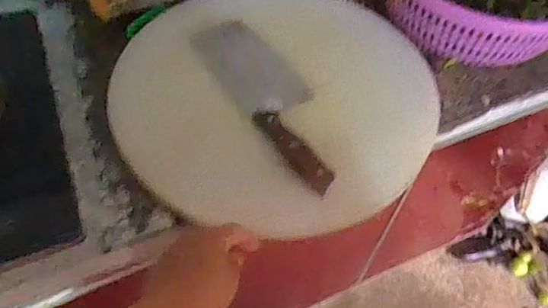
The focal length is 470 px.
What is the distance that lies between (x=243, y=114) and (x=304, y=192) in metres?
0.111

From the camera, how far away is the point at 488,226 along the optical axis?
128.2cm

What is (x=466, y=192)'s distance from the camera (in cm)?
135.1

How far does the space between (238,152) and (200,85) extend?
92 millimetres

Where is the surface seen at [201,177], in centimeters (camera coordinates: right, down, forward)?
(-7.8, 2.5, 50.5)

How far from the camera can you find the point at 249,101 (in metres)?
0.540

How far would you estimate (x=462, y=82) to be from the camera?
24.13 inches

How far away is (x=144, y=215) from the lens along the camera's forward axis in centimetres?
50.0

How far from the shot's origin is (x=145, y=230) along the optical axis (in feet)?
1.609

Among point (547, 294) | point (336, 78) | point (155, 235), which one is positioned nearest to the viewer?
point (155, 235)

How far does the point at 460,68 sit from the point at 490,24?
0.082 m

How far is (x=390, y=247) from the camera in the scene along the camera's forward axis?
1378mm

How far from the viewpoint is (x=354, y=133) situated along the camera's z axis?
0.541 metres

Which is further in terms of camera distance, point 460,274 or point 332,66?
point 460,274

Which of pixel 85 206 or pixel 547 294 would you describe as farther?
pixel 547 294

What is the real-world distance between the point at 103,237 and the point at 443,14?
1.492 feet

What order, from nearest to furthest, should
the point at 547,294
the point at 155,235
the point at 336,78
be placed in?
the point at 155,235 → the point at 336,78 → the point at 547,294

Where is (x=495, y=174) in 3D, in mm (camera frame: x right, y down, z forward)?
(628, 59, 1335)

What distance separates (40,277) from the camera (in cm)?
51.8

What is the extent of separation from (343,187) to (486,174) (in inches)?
38.83

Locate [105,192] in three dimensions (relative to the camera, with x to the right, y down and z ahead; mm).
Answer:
(-183, 42, 509)

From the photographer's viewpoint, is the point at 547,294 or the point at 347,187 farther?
the point at 547,294

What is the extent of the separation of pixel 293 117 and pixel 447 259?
915 mm
